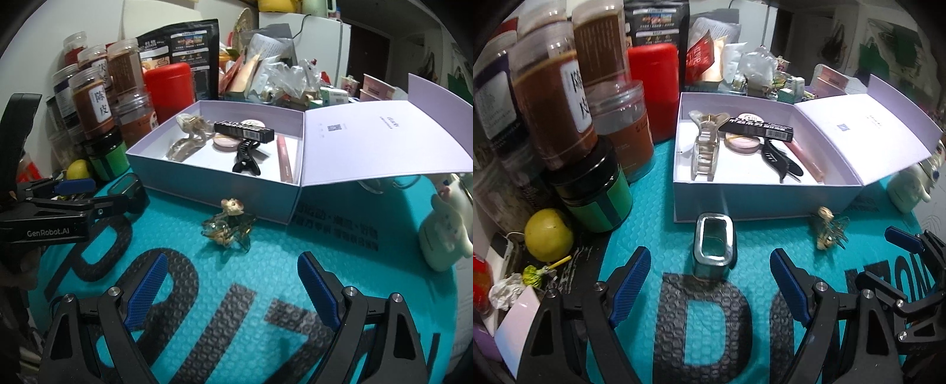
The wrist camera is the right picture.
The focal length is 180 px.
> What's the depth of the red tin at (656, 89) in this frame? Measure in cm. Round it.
20 cm
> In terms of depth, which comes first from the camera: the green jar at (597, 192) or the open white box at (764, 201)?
the green jar
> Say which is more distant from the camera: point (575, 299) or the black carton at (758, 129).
the black carton at (758, 129)
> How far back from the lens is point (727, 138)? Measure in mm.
261 mm
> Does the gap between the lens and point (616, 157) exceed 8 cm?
yes
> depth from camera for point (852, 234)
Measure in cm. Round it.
19 cm
